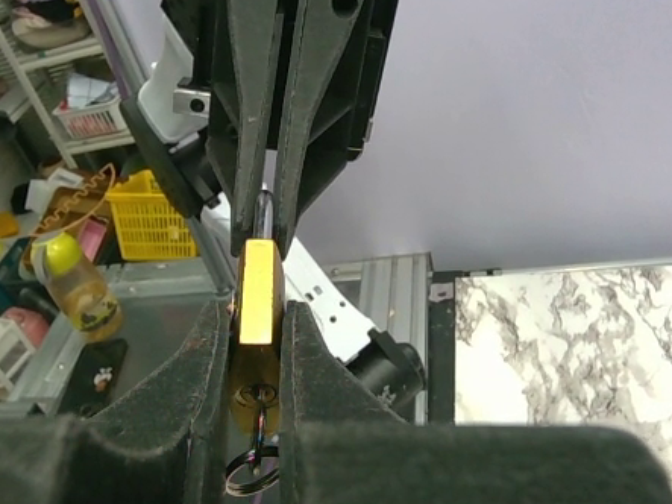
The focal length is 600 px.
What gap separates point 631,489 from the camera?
3.4 cm

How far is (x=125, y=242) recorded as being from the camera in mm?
1959

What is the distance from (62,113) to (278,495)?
6.933 feet

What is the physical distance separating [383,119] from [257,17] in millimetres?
555

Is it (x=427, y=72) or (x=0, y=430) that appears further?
(x=427, y=72)

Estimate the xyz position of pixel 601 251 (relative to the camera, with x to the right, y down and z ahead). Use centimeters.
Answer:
(34.3, -0.2, 79.8)

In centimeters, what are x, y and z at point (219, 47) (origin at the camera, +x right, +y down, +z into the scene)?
(-4.2, -7.3, 20.7)

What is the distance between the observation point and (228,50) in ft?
0.677

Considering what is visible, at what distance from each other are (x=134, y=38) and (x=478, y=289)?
0.522m

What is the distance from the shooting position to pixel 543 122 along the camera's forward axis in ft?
2.272

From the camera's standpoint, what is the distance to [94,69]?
7.448 feet

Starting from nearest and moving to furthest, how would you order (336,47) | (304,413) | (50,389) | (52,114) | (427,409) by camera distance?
(304,413)
(336,47)
(427,409)
(50,389)
(52,114)

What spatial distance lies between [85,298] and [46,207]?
1.578 m

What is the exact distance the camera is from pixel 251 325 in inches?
4.78

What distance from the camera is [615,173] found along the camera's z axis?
28.49 inches

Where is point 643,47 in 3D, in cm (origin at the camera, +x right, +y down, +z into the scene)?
(31.4, -20.9, 62.5)

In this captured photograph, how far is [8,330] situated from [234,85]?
6.365ft

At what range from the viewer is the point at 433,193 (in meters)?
0.779

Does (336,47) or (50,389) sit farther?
(50,389)

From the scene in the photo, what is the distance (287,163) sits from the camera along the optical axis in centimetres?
16.7

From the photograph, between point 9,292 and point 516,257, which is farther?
point 9,292

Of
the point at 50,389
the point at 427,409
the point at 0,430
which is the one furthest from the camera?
the point at 50,389

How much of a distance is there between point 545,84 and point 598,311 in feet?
0.874
